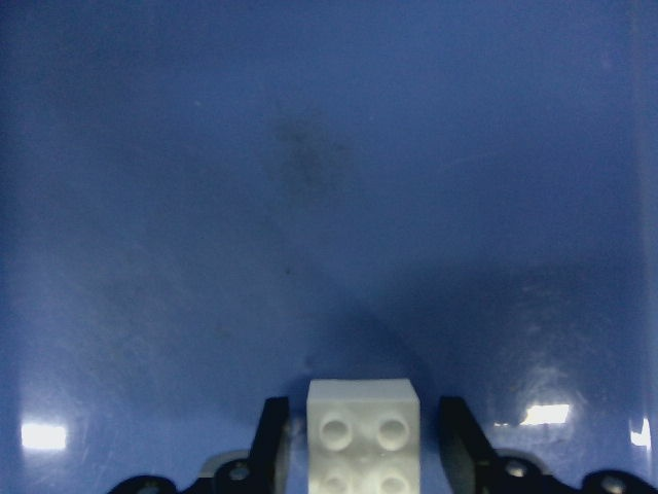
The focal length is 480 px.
The distance from the camera to the spot at pixel (320, 382) exceeds that to the spot at pixel (455, 435) by 2.0cm.
In the real scene, the spot at pixel (320, 382) and the spot at pixel (72, 32) are separated by 14.2cm, point to point.
The spot at pixel (534, 75) appears at a camera distance of 15.5cm.
